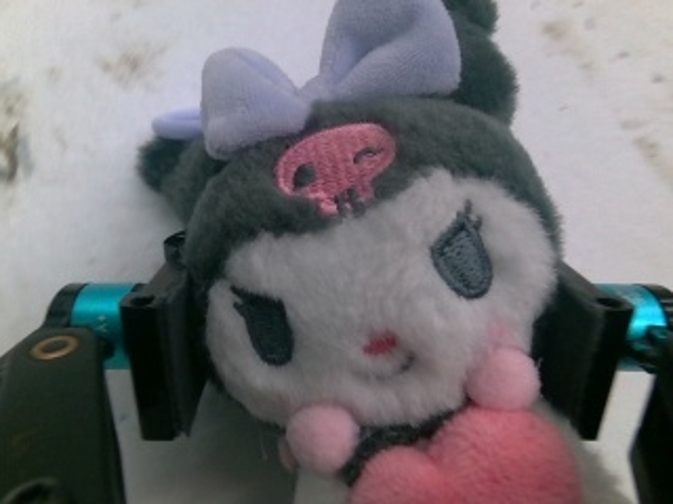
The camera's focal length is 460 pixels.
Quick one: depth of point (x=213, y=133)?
around 80 millimeters

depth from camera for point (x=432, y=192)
around 70 millimeters

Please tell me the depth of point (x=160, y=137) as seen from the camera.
around 126 millimeters

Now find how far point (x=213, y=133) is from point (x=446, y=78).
around 43 millimeters

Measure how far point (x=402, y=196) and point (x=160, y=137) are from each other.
around 86 millimeters

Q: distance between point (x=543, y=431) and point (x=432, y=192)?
around 38 millimeters

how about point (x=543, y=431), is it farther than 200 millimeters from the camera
no

